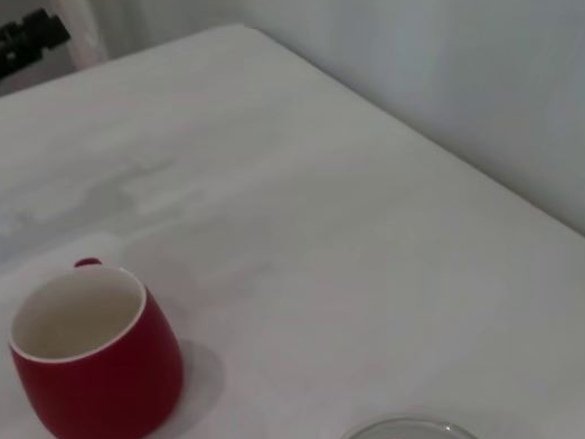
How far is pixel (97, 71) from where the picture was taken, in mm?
838mm, roughly.

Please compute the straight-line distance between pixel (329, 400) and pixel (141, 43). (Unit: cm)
Just about 112.7cm.

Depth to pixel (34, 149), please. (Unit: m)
The camera is 0.712m from pixel (34, 149).

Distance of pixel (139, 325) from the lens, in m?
It's about 0.387m away.

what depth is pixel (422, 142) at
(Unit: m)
0.631m or so.

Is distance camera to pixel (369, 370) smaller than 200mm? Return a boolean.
False

